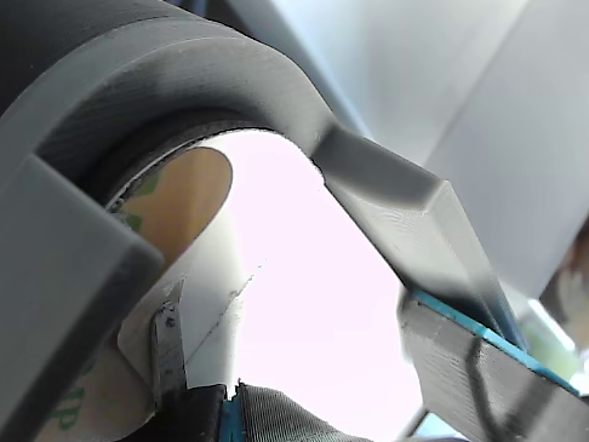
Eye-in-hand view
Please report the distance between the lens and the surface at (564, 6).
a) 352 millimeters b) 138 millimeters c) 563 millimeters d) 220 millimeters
a
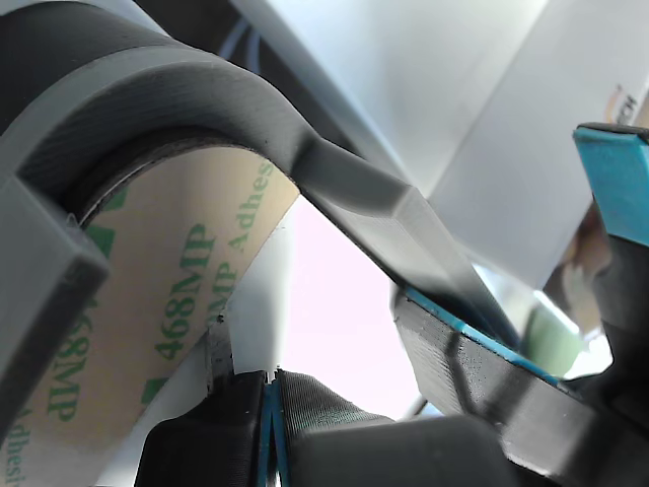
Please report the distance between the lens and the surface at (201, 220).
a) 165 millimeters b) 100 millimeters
b
